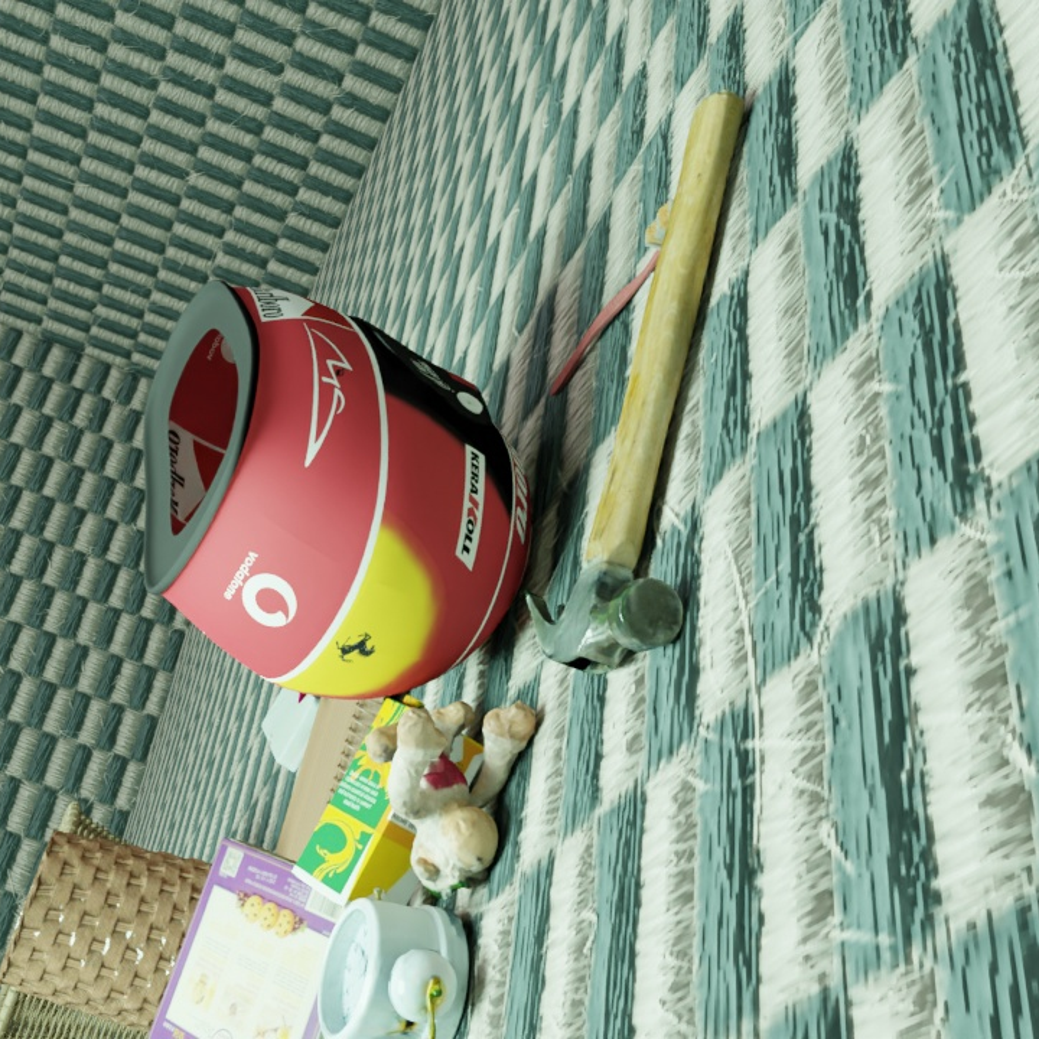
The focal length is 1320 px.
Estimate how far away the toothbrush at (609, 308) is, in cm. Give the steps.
Edges: (669, 204), (549, 396)
Actual span across the view ~ 13.9 cm
Span in the image = sqrt((669 - 549)**2 + (396 - 204)**2) = 226 px
Distance = focal length * actual span / span in the image = 1320 * 13.9 / 226 = 81.2 cm
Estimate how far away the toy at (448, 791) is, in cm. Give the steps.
Edges: (451, 703), (451, 892)
Actual span across the view ~ 9.9 cm
Span in the image = 892 - 703 = 189 px
Distance = focal length * actual span / span in the image = 1320 * 9.9 / 189 = 69.1 cm
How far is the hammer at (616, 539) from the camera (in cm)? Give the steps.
Edges: (696, 110), (627, 662)
Actual span across the view ~ 28.6 cm
Span in the image = sqrt((696 - 627)**2 + (662 - 110)**2) = 556 px
Distance = focal length * actual span / span in the image = 1320 * 28.6 / 556 = 67.9 cm
